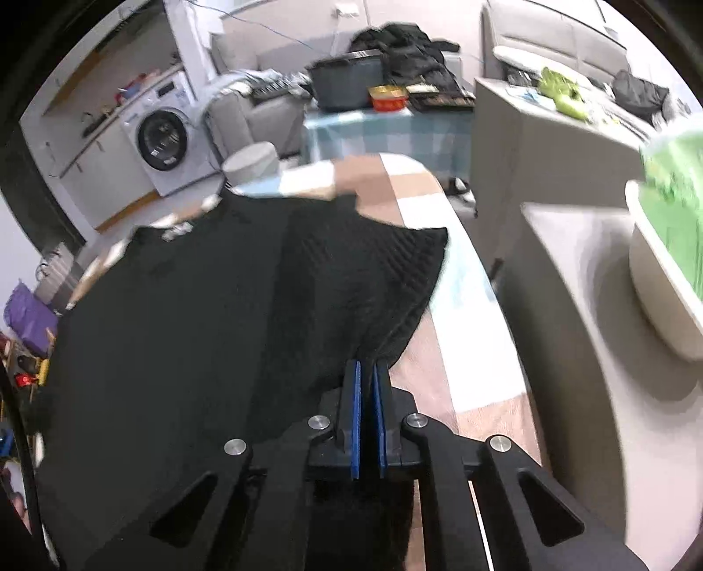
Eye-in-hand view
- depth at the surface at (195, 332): 0.187 m.
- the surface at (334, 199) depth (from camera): 0.249 m.
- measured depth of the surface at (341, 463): 0.067 m.
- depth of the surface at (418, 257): 0.194 m.
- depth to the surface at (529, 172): 0.392 m.
